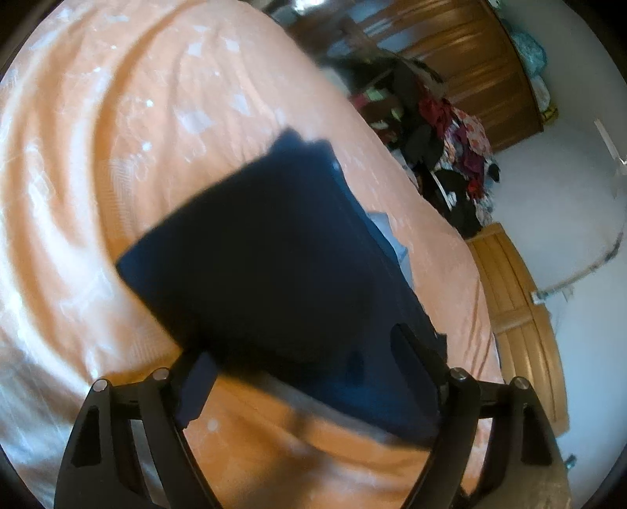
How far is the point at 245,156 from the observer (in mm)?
192

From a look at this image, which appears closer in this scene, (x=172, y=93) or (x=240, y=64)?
(x=172, y=93)

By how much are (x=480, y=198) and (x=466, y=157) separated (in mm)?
316

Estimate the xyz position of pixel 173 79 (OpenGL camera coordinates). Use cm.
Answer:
(-13.0, 17.2, -15.1)

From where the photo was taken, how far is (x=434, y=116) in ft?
3.887

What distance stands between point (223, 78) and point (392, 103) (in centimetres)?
148.9

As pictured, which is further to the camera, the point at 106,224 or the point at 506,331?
the point at 506,331

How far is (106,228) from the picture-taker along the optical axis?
89mm

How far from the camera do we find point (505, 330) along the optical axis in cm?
95.1

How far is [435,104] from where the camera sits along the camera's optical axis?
114.8 centimetres

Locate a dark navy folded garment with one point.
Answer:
[274, 266]

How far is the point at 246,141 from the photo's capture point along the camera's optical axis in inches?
7.93

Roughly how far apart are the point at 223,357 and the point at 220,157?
146mm

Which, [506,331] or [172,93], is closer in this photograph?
[172,93]

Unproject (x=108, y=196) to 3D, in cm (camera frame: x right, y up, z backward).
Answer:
(-10.9, 3.6, -9.3)

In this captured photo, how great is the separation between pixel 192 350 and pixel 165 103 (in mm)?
186

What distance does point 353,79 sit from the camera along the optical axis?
120.6 centimetres

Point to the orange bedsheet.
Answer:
(118, 137)

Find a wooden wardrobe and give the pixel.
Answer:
(470,59)

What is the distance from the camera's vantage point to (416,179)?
56.33 inches
